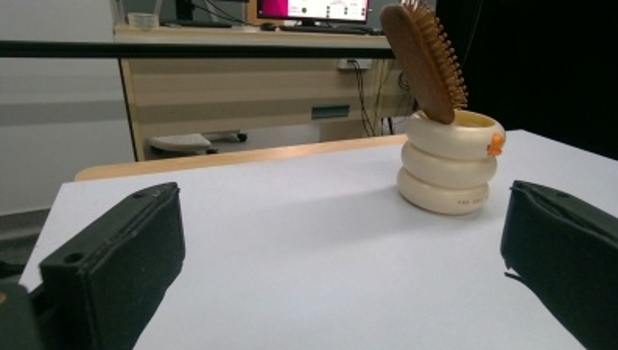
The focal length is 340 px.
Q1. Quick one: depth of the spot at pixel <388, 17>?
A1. approximately 30.9 cm

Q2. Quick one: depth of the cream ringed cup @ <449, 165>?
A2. approximately 34.7 cm

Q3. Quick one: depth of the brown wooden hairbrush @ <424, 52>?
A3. approximately 29.8 cm

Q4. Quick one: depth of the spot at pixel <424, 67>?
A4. approximately 30.6 cm

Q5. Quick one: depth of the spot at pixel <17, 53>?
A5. approximately 86.4 cm

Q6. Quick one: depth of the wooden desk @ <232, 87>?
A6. approximately 145.1 cm

